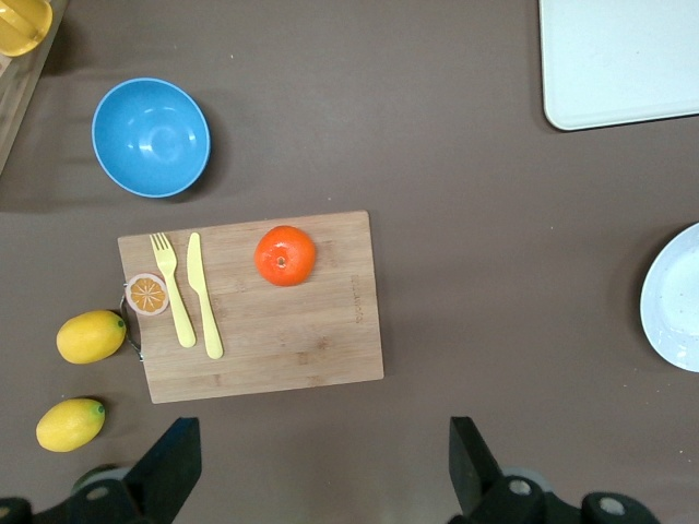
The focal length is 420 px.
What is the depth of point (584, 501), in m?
0.101
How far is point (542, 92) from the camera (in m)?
0.549
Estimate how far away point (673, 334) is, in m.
0.599
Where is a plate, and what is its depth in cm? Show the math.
Position in the image: (675, 300)
Edge pixels: (668, 242), (668, 361)
Apparent size = 361 - 242 = 119 px
Actual size: about 16.9 cm
Depth = focal length * actual size / apparent size = 420 * 16.9 / 119 = 59.6 cm
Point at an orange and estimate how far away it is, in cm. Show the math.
Position in the image: (285, 255)
Edge pixels: (272, 284), (299, 229)
Apparent size = sqrt((299 - 272)^2 + (284 - 229)^2) = 61 px
Actual size: about 7.5 cm
Depth = focal length * actual size / apparent size = 420 * 7.5 / 61 = 51.6 cm
